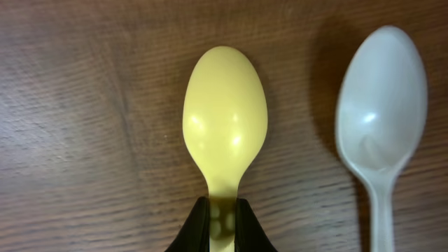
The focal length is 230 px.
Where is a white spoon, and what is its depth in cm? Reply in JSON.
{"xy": [381, 109], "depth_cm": 9.0}
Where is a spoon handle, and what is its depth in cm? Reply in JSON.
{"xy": [381, 220], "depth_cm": 10.9}
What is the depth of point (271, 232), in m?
0.108
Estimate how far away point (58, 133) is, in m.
0.096
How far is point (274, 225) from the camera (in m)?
0.108
